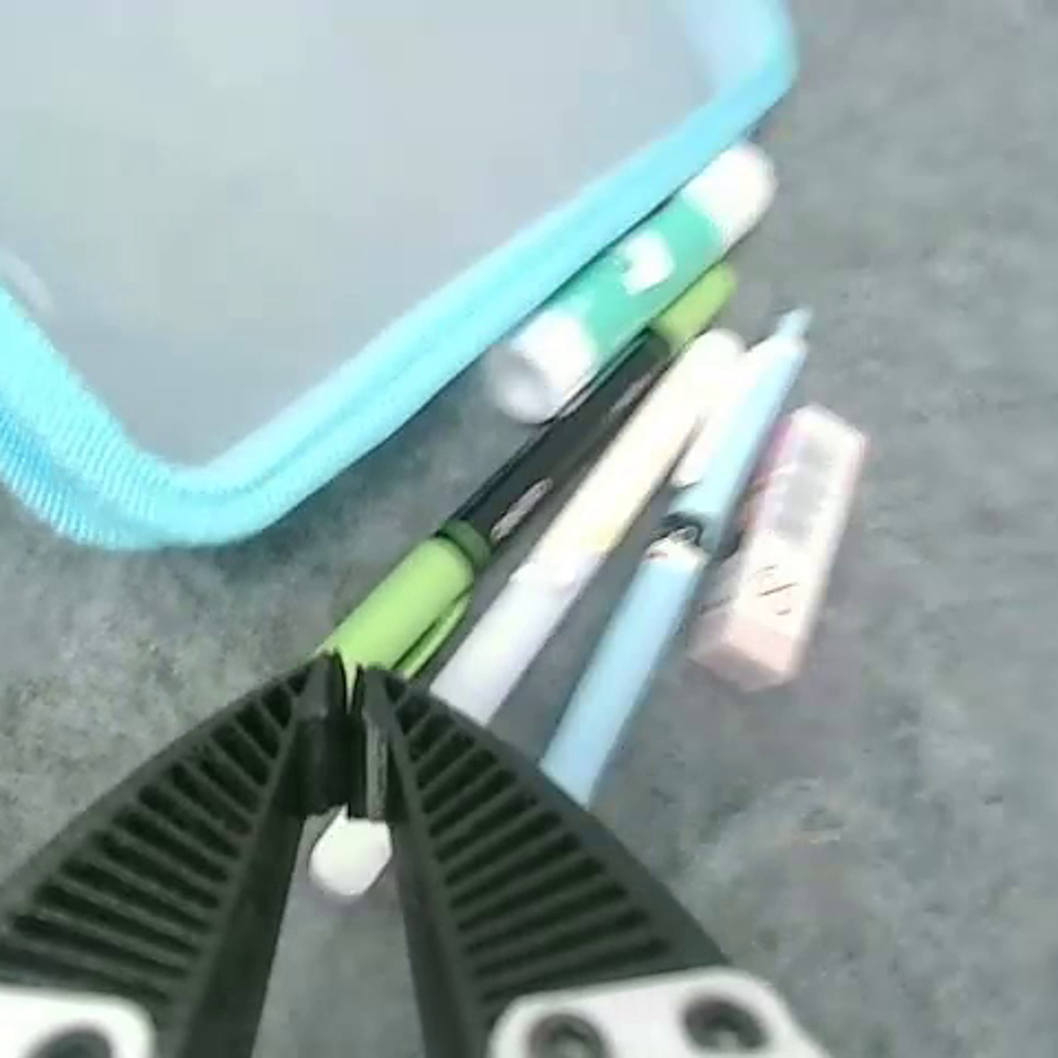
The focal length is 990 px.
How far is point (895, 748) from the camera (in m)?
0.20
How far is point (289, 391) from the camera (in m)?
0.19
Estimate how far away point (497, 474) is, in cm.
19.5
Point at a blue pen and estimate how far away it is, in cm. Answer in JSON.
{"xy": [719, 463], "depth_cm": 21.1}
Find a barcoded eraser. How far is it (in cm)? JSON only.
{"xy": [752, 627], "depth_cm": 19.1}
